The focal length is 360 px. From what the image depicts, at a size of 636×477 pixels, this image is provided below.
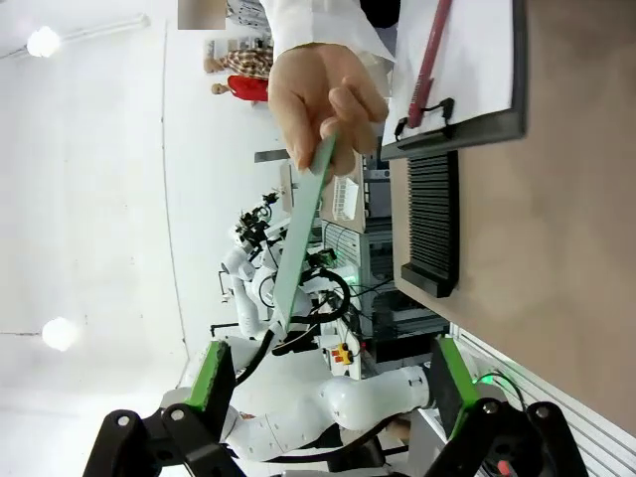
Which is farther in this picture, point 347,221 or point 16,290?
point 16,290

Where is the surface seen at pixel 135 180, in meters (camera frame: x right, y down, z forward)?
(-2.504, -0.890, 4.375)

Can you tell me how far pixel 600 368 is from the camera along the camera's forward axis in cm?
32.1

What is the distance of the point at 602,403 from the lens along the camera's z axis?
1.013 ft

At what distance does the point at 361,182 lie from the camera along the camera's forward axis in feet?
5.777

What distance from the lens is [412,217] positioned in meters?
0.798

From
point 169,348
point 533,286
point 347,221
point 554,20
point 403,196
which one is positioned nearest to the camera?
point 554,20

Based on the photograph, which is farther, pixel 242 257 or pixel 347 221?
pixel 347 221

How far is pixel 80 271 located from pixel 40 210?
42.46 inches

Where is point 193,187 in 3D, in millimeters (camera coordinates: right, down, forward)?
(-1739, -805, 4677)

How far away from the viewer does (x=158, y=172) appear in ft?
14.648

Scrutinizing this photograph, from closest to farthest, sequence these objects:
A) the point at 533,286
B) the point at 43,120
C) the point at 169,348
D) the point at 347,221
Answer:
the point at 533,286 → the point at 347,221 → the point at 43,120 → the point at 169,348

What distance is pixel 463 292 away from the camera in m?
0.648

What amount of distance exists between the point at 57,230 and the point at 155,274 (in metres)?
1.615

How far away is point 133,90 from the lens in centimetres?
410.4

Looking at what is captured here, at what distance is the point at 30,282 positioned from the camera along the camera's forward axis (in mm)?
3945

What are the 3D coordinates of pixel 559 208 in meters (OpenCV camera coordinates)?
(0.313, -0.049, 0.390)

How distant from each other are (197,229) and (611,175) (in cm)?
498.2

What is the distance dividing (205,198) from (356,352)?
3.564 meters

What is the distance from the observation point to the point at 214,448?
0.091 meters

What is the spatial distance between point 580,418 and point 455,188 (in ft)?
1.678

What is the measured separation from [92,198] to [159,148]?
1164mm

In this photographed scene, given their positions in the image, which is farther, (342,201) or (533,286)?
(342,201)
